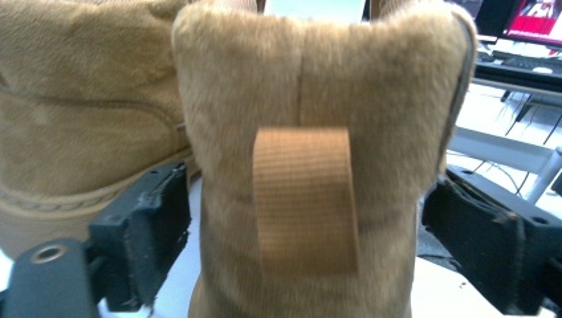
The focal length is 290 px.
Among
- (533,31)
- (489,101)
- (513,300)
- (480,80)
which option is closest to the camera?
(513,300)

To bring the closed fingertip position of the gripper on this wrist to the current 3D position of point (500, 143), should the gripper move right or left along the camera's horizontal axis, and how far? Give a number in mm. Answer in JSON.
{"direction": "right", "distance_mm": 1073}

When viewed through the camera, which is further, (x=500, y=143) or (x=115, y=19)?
(x=500, y=143)

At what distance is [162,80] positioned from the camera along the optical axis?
151 millimetres

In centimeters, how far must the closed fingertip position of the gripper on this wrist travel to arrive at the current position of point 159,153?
10.1

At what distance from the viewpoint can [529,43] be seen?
3.938 ft

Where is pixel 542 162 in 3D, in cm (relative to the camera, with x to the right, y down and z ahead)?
(122.6, 1.7, 133.7)

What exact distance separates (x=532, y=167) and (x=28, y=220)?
181.1 cm

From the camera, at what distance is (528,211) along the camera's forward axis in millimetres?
64

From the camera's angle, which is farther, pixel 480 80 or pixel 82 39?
pixel 480 80

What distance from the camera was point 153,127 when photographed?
0.524 ft

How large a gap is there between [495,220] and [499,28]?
1586mm

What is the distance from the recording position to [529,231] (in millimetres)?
60

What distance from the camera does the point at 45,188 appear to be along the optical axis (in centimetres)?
14.0

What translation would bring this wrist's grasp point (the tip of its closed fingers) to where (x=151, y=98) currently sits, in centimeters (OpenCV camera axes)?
(-7.6, -3.8, 3.9)

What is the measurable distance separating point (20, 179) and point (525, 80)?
101.4 cm

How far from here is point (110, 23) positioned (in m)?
0.122

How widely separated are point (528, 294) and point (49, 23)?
0.567ft

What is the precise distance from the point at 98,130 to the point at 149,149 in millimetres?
29

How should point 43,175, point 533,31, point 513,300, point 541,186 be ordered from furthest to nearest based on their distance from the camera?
point 541,186, point 533,31, point 43,175, point 513,300

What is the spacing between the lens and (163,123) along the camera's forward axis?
0.540 ft

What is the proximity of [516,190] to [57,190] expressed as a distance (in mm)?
2049

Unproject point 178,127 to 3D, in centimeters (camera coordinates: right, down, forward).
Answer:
(-6.2, -1.9, 17.5)

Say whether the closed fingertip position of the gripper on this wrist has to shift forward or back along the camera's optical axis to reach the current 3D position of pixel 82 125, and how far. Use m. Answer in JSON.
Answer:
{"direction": "forward", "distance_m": 0.022}

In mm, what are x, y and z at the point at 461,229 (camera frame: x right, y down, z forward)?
(48, 19, 76)

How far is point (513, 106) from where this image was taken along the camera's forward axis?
59.62 inches

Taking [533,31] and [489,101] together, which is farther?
[489,101]
